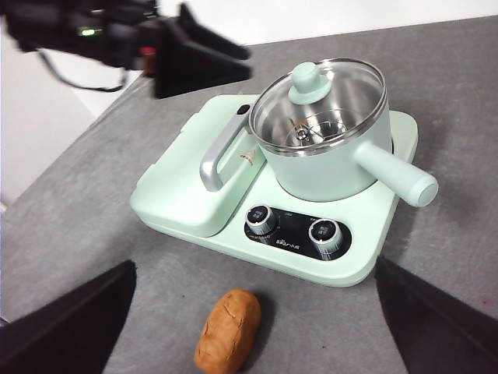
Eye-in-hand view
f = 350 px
Rotating the picture 90 degrees counterclockwise, which would sit farther right, the knob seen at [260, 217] or the potato?
Answer:
the potato
If this image were a map with north pointing down, which of the potato or the knob would lie further north?
Answer:
the potato
